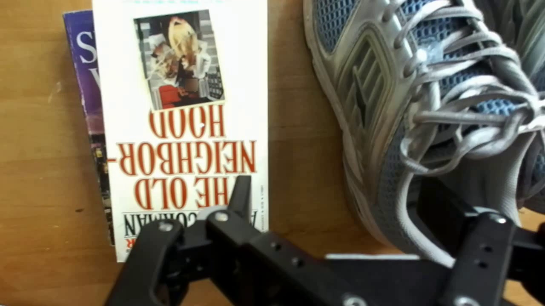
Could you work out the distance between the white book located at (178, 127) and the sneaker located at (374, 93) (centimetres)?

Approx. 12.4 centimetres.

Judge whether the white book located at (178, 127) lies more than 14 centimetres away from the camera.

Yes.

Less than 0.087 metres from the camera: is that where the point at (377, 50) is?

No.

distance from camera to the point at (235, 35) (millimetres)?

Approx. 197 millimetres.

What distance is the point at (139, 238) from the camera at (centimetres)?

Approx. 10.2 centimetres.

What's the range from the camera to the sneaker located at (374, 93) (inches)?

Approx. 7.1 inches.

